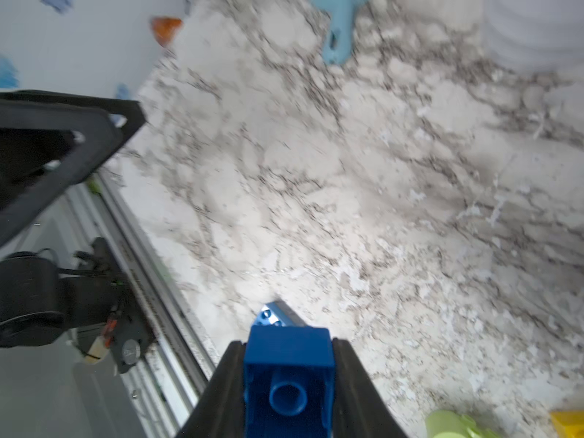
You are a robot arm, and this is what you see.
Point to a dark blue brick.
(287, 372)
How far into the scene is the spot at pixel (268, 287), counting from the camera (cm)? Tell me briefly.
The depth at the spot at pixel (268, 287) is 28.6 cm.
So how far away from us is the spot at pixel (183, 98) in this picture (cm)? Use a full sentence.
The spot at pixel (183, 98) lies at roughly 39.3 cm from the camera.
